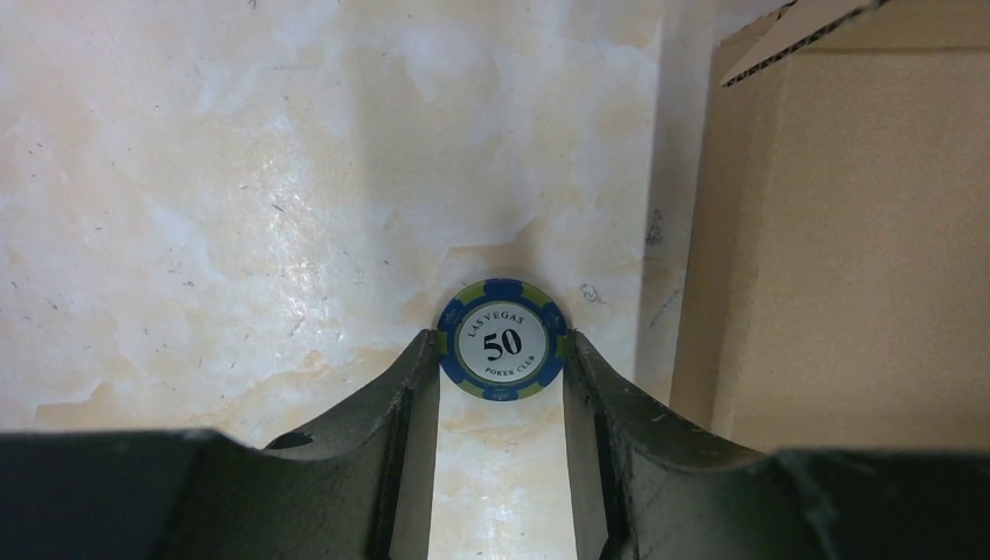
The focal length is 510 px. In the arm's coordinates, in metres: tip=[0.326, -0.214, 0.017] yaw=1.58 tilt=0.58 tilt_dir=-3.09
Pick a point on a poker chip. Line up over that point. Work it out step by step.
Poker chip: at (503, 326)
Where the gripper would land: (503, 344)
Gap right in the image: about 0.000 m
Gap up in the image: about 0.006 m
Image right, in the arm's axes = (cos(yaw), sin(yaw)) = (cos(1.58), sin(1.58)) = (-0.009, 1.000)
Image up, in the arm's axes = (-sin(yaw), cos(yaw)) = (-1.000, -0.009)
Move = gap right * image right + gap up * image up = 0.000 * (-0.009, 1.000) + 0.006 * (-1.000, -0.009) = (-0.006, 0.000) m
Goal = tip + move = (0.326, -0.214) + (-0.006, 0.000) = (0.320, -0.214) m
Distance to move = sqrt((-0.006)^2 + 0.000^2) = 0.006 m
Lined up before the move (within 0.02 m)? 0.006 < 0.02, so yes
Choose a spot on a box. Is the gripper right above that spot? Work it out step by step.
Box: at (834, 344)
Where the gripper would land: (503, 344)
Gap right in the image: about 0.100 m
Gap up in the image: about 0.000 m
Image right, in the arm's axes = (cos(yaw), sin(yaw)) = (cos(1.58), sin(1.58)) = (-0.009, 1.000)
Image up, in the arm's axes = (-sin(yaw), cos(yaw)) = (-1.000, -0.009)
Move = gap right * image right + gap up * image up = 0.100 * (-0.009, 1.000) + 0.000 * (-1.000, -0.009) = (-0.001, 0.100) m
Goal = tip + move = (0.326, -0.214) + (-0.001, 0.100) = (0.325, -0.114) m
Distance to move = sqrt((-0.001)^2 + 0.100^2) = 0.100 m
Lined up (within 0.02 m)? 0.100 >= 0.02, so no
